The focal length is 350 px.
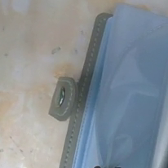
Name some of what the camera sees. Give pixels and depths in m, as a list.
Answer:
- card holder (157, 90): 0.139 m

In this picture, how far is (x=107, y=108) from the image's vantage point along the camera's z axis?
0.15 m

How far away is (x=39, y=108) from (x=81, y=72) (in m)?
0.03

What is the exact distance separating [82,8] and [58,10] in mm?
16

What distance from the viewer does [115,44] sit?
153 mm

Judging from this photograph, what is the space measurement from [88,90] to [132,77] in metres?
0.07

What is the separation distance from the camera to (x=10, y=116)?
22.6 centimetres

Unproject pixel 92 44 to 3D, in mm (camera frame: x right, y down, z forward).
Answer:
(6, -23, 211)

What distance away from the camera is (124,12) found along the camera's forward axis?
6.15 inches

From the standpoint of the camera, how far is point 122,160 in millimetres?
139

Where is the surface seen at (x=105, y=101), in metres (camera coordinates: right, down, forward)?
(0.009, 0.008, 0.148)

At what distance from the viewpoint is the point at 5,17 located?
0.780 ft

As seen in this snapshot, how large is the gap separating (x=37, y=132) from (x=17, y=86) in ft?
0.10

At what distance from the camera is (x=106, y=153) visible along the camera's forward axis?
0.470 ft

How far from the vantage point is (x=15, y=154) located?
0.724ft
